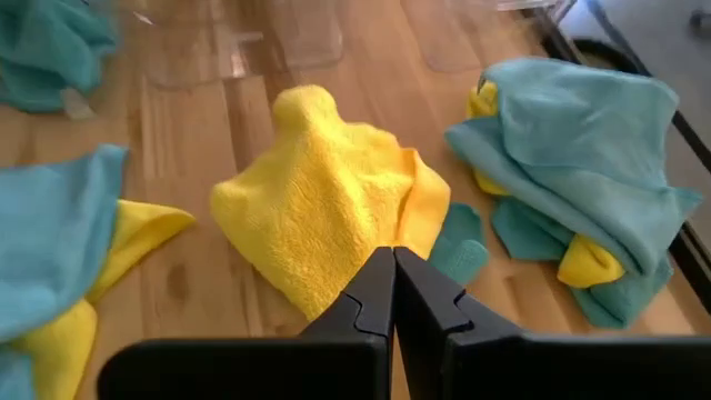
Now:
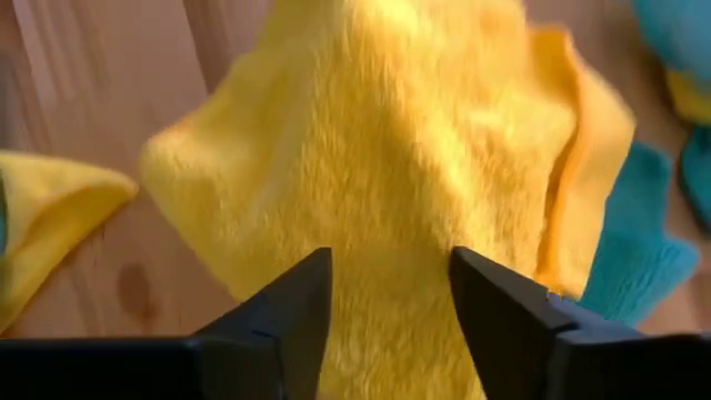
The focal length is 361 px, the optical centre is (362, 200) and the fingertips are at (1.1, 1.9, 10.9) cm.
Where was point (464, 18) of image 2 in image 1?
[363, 140]
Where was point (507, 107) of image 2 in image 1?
[381, 174]
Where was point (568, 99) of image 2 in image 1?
[412, 174]
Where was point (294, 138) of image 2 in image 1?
[288, 175]
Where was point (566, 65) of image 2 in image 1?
[413, 162]
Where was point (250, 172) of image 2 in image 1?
[264, 195]
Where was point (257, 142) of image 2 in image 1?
[267, 183]
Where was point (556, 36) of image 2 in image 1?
[410, 151]
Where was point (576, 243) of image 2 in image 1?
[416, 234]
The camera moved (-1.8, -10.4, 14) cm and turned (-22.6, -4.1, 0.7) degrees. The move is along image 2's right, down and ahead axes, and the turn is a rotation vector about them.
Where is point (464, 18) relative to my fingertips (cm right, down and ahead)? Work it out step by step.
In image 1: (363, 140)
Lens distortion: small
With the camera's turn undone = (363, 140) rotated by (22.6, 4.1, -0.7) degrees = (390, -27)
Parallax in x = 390 - 464 = -74 px
Pixels from centre = 390 - 362 = 28 px
Depth = (focal length * move right - pixels from centre * move ahead) / parallax = (361 * (-1.8) - 28 * 14) / (-74) = (-649.8 - 392) / (-74) = -1041.8 / (-74) = 14.1 cm
Right of the camera = (x - centre x) * depth / focal length = (464 - 362) * 14.1 / 361 = 4.0 cm
Down from the camera = (y - centre y) * depth / focal length = (18 - 200) * 14.1 / 361 = -7.1 cm
From the fingertips = (right, down, depth) - fingertips = (4.0, -7.1, 14.1) - (1.1, 1.9, 10.9) = (2.9, -9.0, 3.2) cm
Between the fingers? no
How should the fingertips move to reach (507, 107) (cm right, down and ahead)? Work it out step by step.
In image 1: (381, 174)
Lens distortion: small
With the camera's turn undone = (381, 174) rotated by (22.6, 4.1, -0.7) degrees = (410, 17)
Parallax in x = 410 - 507 = -97 px
Pixels from centre = 410 - 362 = 48 px
Depth = (focal length * move right - pixels from centre * move ahead) / parallax = (361 * (-1.8) - 48 * 14) / (-97) = (-649.8 - 672) / (-97) = -1321.8 / (-97) = 13.6 cm
Right of the camera = (x - centre x) * depth / focal length = (507 - 362) * 13.6 / 361 = 5.5 cm
Down from the camera = (y - centre y) * depth / focal length = (107 - 200) * 13.6 / 361 = -3.5 cm
From the fingertips = (right, down, depth) - fingertips = (5.5, -3.5, 13.6) - (1.1, 1.9, 10.9) = (4.4, -5.4, 2.7) cm
Between the fingers? no
